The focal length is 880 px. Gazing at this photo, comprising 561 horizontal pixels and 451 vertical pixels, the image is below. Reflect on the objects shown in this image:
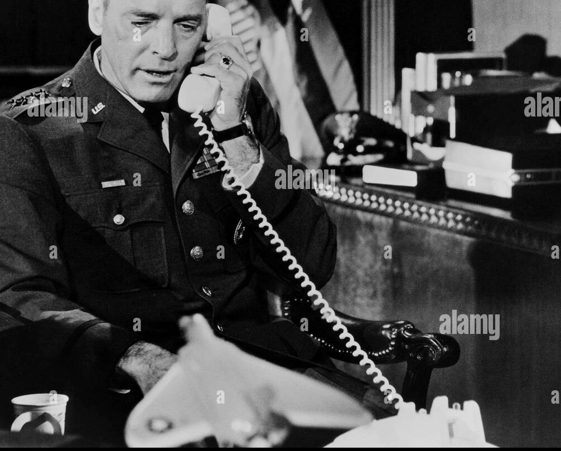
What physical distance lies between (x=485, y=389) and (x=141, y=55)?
4.65 feet

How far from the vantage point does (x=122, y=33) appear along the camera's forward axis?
2.49 meters

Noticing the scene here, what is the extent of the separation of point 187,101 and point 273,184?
1.11 feet

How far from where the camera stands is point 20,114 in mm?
2476

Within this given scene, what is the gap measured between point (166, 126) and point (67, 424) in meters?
0.90

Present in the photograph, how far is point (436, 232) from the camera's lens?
265cm

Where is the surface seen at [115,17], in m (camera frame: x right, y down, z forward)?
(-0.47, -0.59, 2.50)

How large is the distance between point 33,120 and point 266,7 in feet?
2.49

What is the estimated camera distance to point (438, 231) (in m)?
2.65

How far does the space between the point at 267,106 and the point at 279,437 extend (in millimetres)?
971

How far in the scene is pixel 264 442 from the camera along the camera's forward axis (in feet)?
8.45

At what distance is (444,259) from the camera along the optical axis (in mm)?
2650

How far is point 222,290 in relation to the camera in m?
2.56

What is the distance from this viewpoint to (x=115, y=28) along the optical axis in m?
2.50

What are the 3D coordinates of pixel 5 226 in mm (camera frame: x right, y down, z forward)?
(-747, 3, 2417)

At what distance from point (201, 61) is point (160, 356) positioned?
33.2 inches

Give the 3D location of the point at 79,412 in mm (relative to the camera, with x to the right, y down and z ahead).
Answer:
(-576, 535, 2553)

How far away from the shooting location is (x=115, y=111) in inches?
98.2
